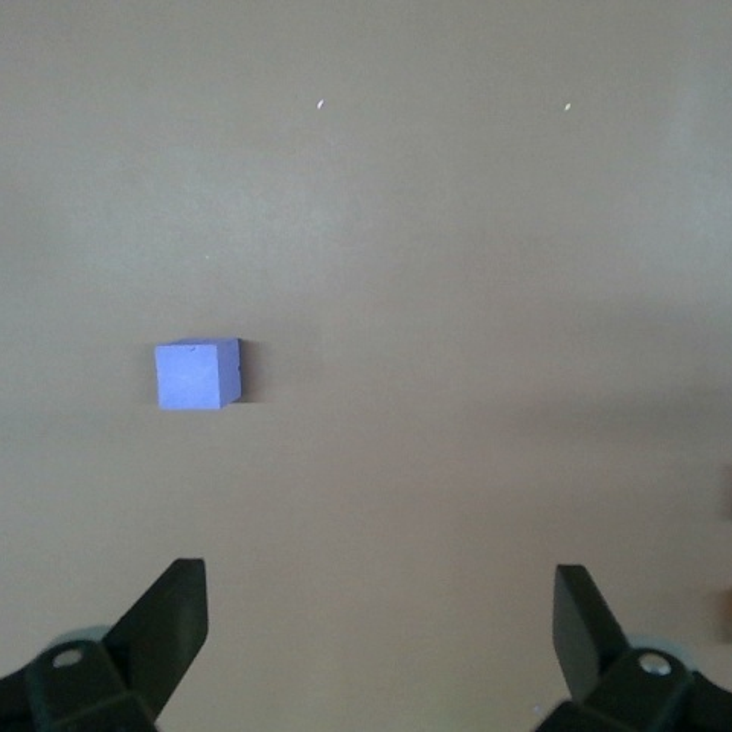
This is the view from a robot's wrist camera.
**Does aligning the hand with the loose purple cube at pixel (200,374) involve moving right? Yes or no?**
No

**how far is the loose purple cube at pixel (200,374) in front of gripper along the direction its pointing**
Around 38.0 cm

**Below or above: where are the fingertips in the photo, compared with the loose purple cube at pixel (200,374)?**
Below

